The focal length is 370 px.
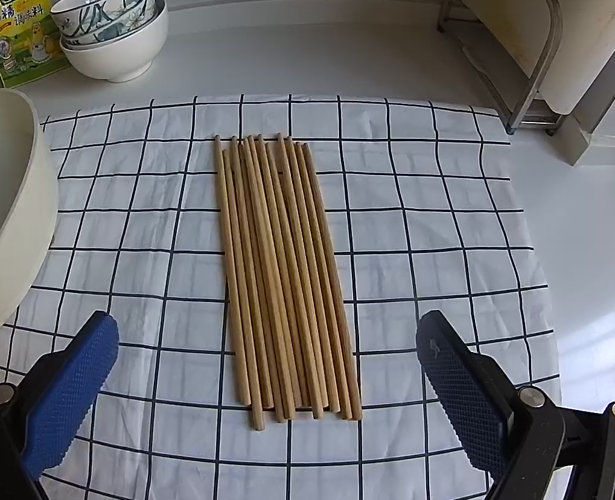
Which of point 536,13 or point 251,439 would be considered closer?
point 251,439

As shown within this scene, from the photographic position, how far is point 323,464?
8.59 inches

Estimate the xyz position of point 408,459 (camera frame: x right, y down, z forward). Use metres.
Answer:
(0.072, 0.144, 0.220)

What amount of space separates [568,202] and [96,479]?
0.493m

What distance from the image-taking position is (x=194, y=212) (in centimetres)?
29.8

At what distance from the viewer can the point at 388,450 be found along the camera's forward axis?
224 millimetres

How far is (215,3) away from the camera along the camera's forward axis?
1.310 ft

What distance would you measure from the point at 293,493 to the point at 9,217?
269 mm

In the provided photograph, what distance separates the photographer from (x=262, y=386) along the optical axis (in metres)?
0.238

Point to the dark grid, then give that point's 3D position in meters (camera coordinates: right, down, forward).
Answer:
(417,232), at (0.091, -0.013, 0.298)

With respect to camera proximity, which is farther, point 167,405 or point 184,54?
point 184,54

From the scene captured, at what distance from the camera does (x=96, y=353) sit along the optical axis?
0.089 m

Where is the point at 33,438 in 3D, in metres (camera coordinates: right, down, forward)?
(-0.055, 0.041, 0.054)

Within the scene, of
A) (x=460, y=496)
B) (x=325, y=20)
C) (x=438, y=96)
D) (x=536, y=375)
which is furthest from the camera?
(x=325, y=20)

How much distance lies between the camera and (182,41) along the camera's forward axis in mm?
416

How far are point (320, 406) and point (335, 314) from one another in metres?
0.066

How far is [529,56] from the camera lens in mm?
297

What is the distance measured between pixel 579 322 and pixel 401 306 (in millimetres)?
180
